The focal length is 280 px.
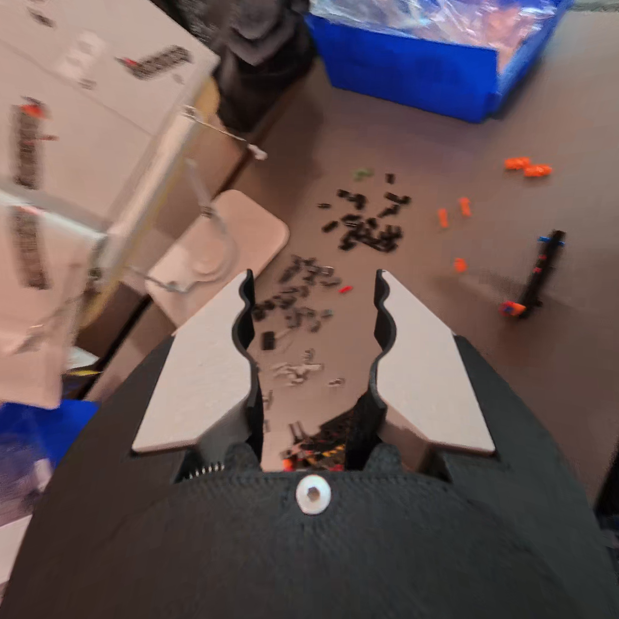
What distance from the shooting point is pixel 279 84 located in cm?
49.9

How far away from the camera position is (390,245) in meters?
0.366

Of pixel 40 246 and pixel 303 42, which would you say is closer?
pixel 40 246

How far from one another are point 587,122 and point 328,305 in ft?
1.319

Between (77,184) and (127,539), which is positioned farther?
(77,184)

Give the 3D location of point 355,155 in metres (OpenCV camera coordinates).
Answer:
(0.074, -0.244, 0.430)

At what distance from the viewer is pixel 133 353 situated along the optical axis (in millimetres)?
448

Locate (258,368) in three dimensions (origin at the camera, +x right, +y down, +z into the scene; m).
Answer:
(-0.067, 0.078, 0.378)

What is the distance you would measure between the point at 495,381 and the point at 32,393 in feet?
1.346

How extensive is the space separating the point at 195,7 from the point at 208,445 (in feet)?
1.746

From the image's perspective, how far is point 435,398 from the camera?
7.0 centimetres

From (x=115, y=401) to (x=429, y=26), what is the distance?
0.456m

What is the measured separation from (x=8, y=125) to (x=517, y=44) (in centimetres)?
56.8

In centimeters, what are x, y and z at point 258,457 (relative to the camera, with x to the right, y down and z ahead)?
(-6.0, 17.7, 34.3)

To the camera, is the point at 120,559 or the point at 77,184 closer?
the point at 120,559

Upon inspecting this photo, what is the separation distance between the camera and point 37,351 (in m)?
0.258

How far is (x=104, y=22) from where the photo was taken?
10.43 inches

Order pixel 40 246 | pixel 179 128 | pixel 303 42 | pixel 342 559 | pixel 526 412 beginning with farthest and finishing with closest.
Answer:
1. pixel 303 42
2. pixel 179 128
3. pixel 40 246
4. pixel 526 412
5. pixel 342 559

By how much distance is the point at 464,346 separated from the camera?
8.6cm

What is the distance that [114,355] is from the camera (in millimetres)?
465

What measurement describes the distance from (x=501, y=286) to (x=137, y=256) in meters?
0.567

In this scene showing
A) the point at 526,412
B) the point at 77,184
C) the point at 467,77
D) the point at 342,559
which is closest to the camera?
the point at 342,559

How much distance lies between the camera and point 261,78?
470mm
